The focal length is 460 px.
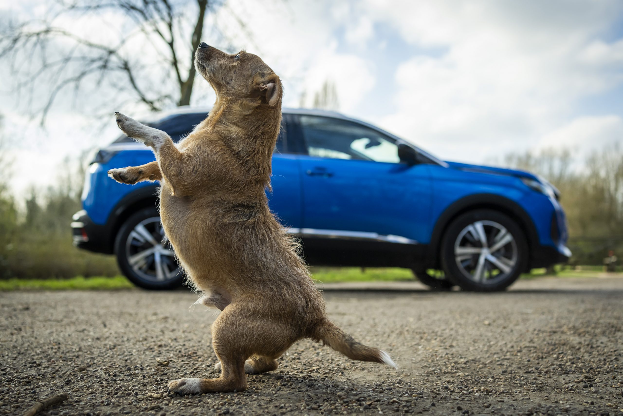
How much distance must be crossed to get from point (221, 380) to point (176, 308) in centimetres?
281

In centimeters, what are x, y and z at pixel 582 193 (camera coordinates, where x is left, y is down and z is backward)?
(-1502, -78, -2550)

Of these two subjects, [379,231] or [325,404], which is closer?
[325,404]

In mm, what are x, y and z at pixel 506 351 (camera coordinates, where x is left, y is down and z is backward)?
(-1369, 1008, -3229)

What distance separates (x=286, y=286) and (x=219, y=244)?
41 centimetres

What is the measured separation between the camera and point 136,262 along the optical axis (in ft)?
19.7

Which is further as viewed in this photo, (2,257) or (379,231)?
(2,257)

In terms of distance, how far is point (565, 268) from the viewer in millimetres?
20062

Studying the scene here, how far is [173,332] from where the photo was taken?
3.68 meters

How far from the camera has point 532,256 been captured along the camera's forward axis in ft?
20.8

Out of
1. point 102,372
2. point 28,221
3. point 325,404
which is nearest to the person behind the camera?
point 325,404

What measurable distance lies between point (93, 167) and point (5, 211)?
19.2ft

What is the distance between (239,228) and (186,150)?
508mm

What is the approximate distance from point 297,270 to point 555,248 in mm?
5125

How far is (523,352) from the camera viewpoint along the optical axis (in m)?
3.20

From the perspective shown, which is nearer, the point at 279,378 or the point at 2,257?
the point at 279,378

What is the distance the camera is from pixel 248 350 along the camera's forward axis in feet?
7.28

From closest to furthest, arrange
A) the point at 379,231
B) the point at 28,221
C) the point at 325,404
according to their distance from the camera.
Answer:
the point at 325,404 → the point at 379,231 → the point at 28,221

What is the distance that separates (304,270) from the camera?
8.42 ft

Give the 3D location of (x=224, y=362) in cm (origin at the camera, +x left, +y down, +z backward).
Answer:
(42, 75, -223)

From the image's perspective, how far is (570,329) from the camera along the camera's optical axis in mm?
3924

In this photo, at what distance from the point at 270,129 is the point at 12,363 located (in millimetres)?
2012

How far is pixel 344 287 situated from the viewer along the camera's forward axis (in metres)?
8.06
